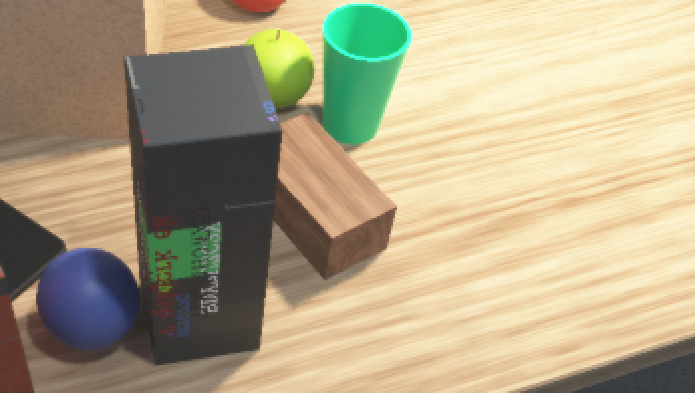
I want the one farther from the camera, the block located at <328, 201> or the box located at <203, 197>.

the block

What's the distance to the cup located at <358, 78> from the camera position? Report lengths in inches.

~29.0 in

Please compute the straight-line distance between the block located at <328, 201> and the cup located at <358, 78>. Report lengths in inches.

~4.1 in

